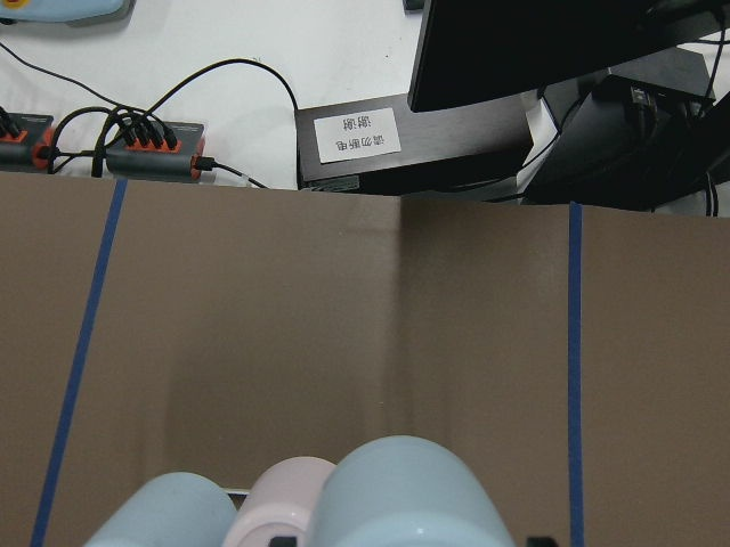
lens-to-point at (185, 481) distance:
31.2 cm
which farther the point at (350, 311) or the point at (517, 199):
The point at (517, 199)
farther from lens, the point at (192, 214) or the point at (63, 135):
The point at (63, 135)
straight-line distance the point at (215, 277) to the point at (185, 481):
18.3 cm
